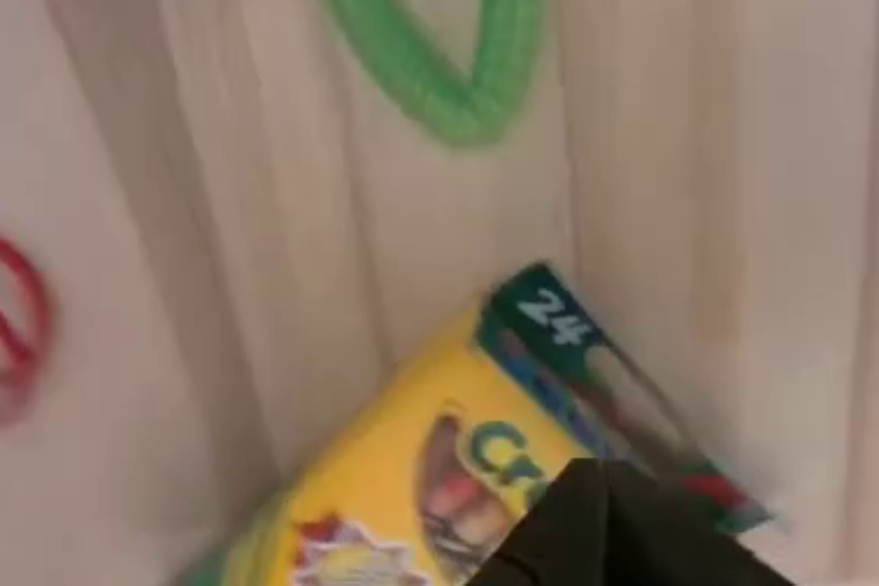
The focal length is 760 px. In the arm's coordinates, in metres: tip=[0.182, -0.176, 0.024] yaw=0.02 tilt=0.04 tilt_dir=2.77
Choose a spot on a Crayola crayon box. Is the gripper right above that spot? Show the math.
Crayola crayon box: pixel (524, 394)
Going straight down, the gripper lands at: (604, 401)
Offset right in the image ~ -0.014 m
Offset up in the image ~ 0.006 m
Image right, in the arm's axes = (cos(yaw), sin(yaw)) = (cos(0.02), sin(0.02)) = (1.000, 0.020)
Image up, in the arm's axes = (-sin(yaw), cos(yaw)) = (-0.020, 1.000)
Move = offset right * image right + offset up * image up = -0.014 * (1.000, 0.020) + 0.006 * (-0.020, 1.000) = (-0.014, 0.006) m
Goal = tip + move = (0.182, -0.176) + (-0.014, 0.006) = (0.168, -0.170) m
Distance to move = sqrt((-0.014)**2 + 0.006**2) = 0.015 m
Lined up (within 0.02 m)? 0.015 < 0.02, so yes
